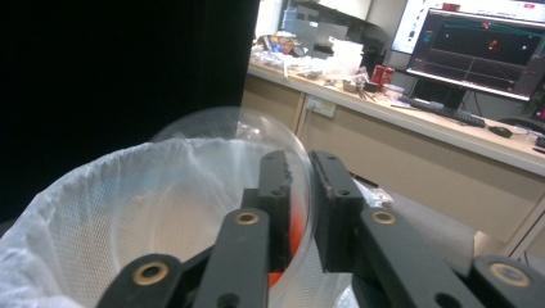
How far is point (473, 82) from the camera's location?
1.384m

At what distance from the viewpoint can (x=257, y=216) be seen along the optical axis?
69 millimetres

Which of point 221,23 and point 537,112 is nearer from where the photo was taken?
point 221,23

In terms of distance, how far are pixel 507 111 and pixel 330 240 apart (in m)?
1.843

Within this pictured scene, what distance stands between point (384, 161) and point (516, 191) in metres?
0.518

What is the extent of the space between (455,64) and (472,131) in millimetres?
414

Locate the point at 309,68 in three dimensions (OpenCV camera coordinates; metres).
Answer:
(0.209, -0.481, 1.577)

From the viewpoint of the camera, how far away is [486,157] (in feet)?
3.754

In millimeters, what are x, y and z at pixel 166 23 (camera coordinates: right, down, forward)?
(-223, -275, 588)

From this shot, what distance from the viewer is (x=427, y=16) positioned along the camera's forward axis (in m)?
1.394

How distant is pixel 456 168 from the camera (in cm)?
122.1

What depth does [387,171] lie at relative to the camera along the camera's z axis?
1.403 metres

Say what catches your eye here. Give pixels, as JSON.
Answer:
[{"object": "white bag liner", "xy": [97, 212]}]

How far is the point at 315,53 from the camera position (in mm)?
1819

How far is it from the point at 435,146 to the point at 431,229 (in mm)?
737

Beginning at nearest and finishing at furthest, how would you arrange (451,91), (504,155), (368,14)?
1. (504,155)
2. (451,91)
3. (368,14)

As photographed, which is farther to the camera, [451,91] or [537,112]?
[451,91]

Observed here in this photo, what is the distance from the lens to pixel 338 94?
4.580ft
